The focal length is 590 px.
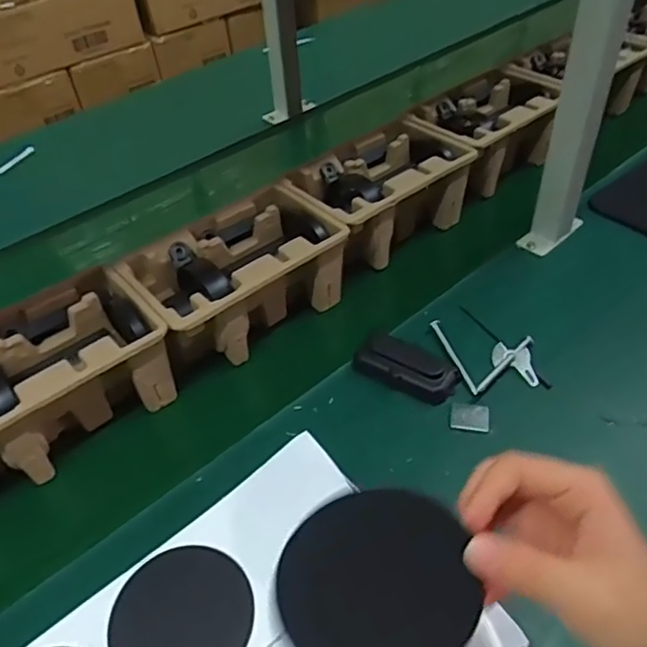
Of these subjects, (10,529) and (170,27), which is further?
(170,27)

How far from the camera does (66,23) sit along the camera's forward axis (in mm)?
1616

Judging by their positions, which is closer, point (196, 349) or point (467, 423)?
point (467, 423)

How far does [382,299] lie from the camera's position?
2.560 ft

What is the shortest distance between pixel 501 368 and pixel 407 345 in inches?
4.05

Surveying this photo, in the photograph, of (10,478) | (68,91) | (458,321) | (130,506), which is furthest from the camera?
(68,91)

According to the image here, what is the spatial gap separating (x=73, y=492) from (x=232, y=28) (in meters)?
1.752

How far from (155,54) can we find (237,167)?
1.402 feet

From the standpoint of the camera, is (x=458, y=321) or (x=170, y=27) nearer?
(x=458, y=321)

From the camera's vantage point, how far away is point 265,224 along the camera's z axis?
709 millimetres

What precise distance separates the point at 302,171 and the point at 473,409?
369 mm

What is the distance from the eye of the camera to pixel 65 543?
0.580 meters

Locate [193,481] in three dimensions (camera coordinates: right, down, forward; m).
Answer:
(-0.123, 0.149, 0.562)

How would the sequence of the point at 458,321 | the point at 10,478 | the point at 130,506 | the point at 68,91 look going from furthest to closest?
1. the point at 68,91
2. the point at 458,321
3. the point at 130,506
4. the point at 10,478

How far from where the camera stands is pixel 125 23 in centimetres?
171.9

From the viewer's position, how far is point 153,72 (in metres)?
1.859

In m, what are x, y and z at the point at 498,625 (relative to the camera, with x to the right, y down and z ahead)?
(0.115, 0.198, 0.389)

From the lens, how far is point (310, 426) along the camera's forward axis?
0.600 meters

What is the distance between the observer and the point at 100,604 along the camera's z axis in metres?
0.406

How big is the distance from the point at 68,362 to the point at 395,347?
335mm

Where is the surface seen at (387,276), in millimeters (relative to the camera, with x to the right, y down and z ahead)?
(85, -62, 788)

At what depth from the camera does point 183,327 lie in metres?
0.575

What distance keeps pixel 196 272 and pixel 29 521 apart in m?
0.289
